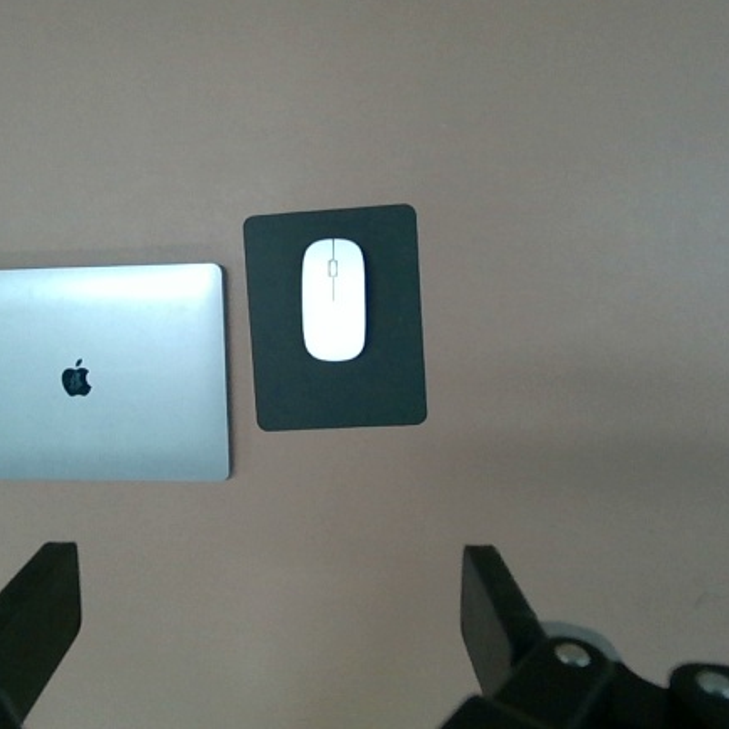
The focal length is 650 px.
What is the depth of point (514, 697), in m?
0.091
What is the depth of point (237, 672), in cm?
65.8
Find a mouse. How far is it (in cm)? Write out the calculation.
Location: (333, 262)
Edges: (333, 239), (333, 361)
Apparent size = 361 - 239 = 122 px
Physical size ≈ 11.4 cm
Depth = focal length * physical size / apparent size = 650 * 11.4 / 122 = 60.7 cm
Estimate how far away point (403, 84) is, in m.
0.599
